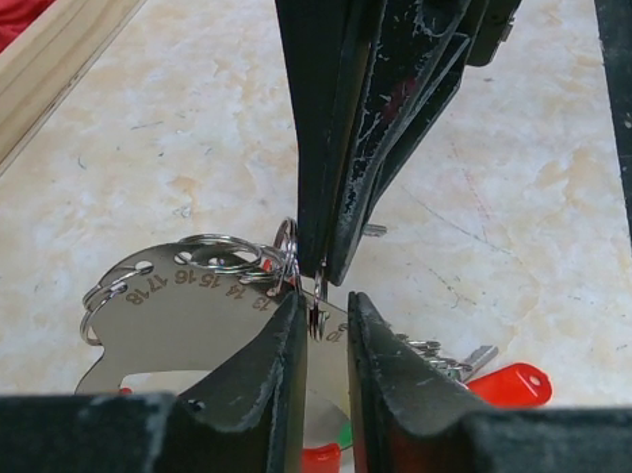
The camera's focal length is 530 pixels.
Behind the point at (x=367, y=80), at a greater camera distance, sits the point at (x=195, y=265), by three centimetres.
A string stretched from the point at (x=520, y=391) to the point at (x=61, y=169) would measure thirty-three centimetres.
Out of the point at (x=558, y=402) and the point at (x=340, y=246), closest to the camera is the point at (x=340, y=246).
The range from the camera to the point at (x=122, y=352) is sixteen centimetres.
